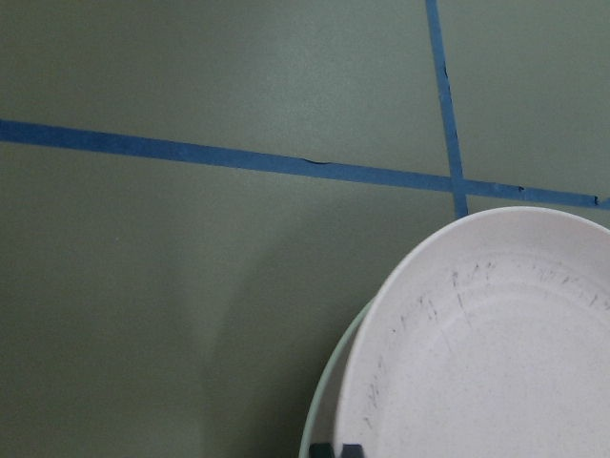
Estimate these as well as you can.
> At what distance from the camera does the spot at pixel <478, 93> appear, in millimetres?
299
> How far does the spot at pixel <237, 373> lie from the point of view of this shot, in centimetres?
19.9
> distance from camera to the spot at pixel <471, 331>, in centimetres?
21.8
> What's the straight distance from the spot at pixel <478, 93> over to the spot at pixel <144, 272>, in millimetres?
242
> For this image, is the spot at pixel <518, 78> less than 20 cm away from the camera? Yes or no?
No
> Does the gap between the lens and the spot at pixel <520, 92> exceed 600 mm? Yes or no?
No
